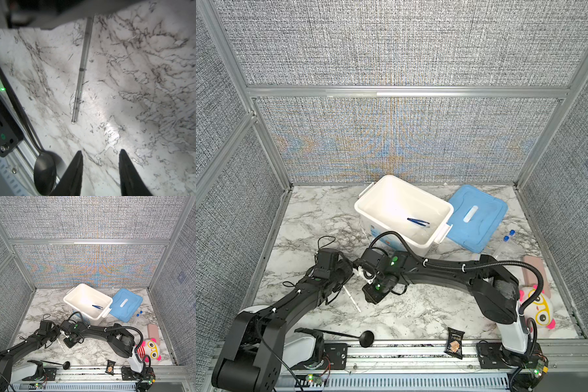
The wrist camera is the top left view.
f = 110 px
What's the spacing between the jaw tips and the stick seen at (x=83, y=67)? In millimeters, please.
91 mm

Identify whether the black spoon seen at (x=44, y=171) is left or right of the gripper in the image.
Left

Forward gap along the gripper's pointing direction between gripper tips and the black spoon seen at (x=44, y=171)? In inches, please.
1.5 in

